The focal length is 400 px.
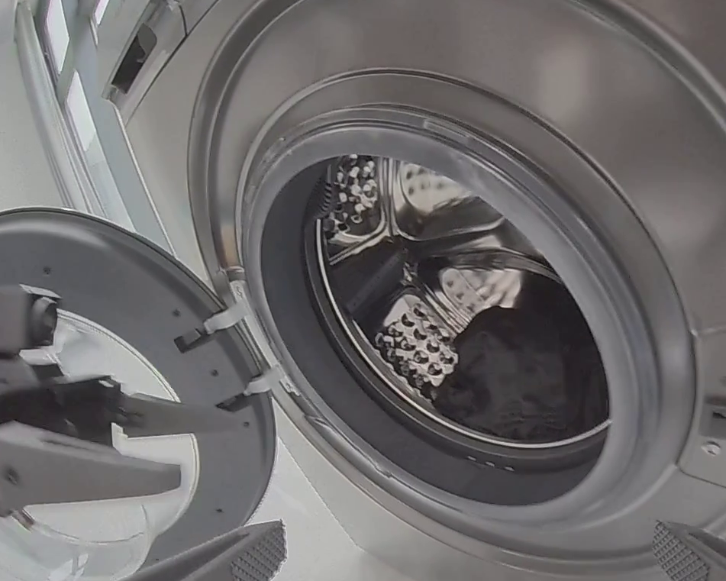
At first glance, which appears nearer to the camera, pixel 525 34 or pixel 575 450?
pixel 525 34

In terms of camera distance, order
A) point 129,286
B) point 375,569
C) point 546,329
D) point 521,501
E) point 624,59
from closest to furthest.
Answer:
point 624,59 < point 521,501 < point 129,286 < point 546,329 < point 375,569

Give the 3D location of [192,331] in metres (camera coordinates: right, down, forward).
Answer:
(-0.158, 0.036, 0.363)

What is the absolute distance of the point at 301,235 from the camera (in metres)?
0.342

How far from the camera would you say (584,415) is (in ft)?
1.085

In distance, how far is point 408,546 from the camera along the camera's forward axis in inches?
17.38

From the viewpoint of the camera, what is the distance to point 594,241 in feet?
0.448

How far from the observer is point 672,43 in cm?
8.4

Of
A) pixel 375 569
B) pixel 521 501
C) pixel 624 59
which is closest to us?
pixel 624 59

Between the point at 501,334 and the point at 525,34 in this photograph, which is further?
the point at 501,334

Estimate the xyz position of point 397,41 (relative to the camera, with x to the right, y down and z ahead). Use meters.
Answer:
(0.010, -0.104, 0.153)

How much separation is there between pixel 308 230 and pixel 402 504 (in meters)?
0.282

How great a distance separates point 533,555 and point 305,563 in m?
0.530

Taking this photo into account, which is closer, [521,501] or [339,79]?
[339,79]

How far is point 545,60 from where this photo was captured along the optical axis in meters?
0.117

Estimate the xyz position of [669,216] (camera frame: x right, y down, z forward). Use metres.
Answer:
(0.105, -0.029, 0.111)

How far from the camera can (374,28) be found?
157mm

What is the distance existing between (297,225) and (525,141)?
0.716 ft

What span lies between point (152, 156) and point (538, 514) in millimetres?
456

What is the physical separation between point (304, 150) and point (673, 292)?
198 millimetres

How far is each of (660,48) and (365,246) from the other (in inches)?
20.38

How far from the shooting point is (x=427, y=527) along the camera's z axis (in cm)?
36.2

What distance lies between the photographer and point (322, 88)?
0.641 feet
